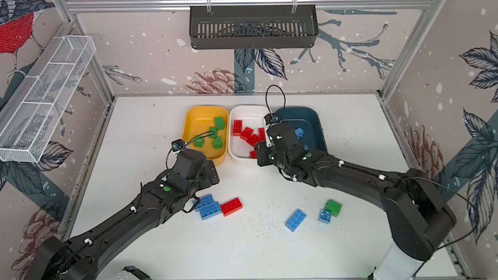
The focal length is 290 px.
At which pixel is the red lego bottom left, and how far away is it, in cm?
(234, 205), 90.8 cm
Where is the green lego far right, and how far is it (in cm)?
(334, 208), 88.9 cm
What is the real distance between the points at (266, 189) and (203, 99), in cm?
49.1
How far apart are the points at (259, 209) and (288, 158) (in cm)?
28.9
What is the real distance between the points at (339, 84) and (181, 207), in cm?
90.3
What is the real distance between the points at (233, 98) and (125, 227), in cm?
83.2
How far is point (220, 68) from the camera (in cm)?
118.7
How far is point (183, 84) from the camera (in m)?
1.244
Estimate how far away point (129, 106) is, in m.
1.218
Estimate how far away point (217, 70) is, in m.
1.193
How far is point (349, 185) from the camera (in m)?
0.569
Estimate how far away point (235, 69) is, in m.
1.196
